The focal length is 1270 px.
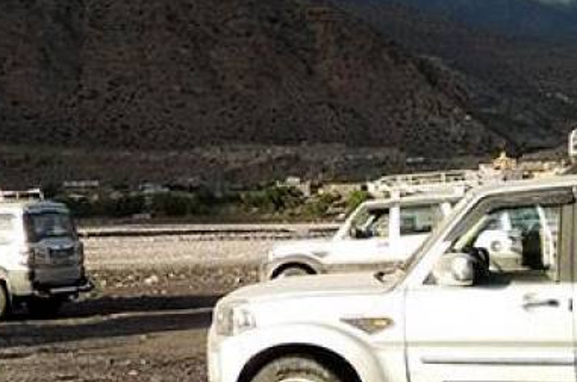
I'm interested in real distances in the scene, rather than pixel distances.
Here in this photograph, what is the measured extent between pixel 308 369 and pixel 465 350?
0.98 meters

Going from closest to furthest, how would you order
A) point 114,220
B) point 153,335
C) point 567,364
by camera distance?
point 567,364, point 153,335, point 114,220

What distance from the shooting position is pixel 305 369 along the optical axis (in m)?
7.66

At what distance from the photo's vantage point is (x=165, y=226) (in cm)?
4851

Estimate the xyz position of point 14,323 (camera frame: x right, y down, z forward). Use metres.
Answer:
(-4.02, 1.94, 18.97)

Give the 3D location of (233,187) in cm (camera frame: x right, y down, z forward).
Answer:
(-327, -23, 7694)

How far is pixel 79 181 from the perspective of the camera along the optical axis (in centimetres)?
7620

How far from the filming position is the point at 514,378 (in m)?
7.17

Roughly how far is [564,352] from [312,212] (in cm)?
4622

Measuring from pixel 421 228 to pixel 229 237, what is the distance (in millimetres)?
22010

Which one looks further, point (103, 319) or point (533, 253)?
point (103, 319)

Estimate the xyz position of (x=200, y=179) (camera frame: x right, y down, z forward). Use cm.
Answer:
(-550, -72, 8015)

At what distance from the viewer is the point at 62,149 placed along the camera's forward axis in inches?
3123

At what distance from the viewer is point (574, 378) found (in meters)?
7.04

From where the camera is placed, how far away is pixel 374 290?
7.60 metres

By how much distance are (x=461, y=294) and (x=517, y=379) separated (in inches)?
22.6

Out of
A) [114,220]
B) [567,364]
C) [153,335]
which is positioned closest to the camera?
[567,364]

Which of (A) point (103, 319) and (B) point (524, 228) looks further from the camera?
(A) point (103, 319)

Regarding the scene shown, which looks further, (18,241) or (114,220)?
(114,220)

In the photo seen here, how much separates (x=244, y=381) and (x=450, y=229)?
159cm

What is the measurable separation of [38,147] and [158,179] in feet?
24.7

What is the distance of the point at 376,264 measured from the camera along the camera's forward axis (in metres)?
17.8

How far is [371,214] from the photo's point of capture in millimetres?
18191
